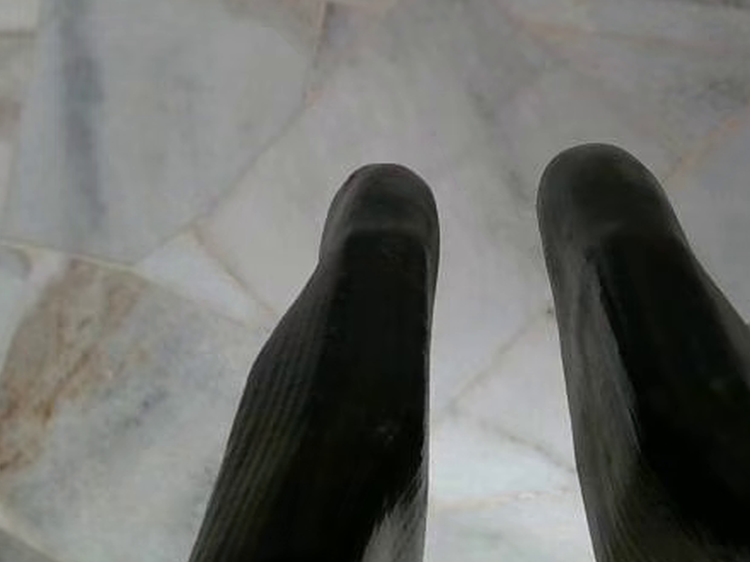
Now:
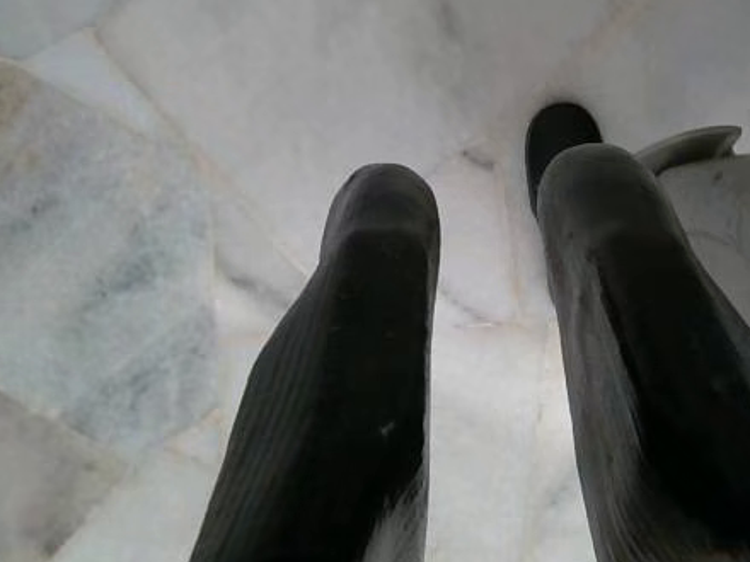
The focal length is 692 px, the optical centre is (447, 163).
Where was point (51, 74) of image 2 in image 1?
[158, 274]
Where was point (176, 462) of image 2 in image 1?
out of view
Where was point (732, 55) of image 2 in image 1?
out of view
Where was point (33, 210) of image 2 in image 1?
[144, 405]
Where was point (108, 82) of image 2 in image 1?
[209, 277]
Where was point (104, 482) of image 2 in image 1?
out of view
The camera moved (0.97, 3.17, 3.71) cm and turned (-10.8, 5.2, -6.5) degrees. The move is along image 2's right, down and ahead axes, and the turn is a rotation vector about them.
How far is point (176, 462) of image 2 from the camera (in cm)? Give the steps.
Same point in image 1: out of view, so can't triangulate
Estimated depth ≈ 70.2 cm
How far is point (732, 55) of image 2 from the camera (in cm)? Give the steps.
Same point in image 1: out of view, so can't triangulate
Estimated depth ≈ 60.6 cm
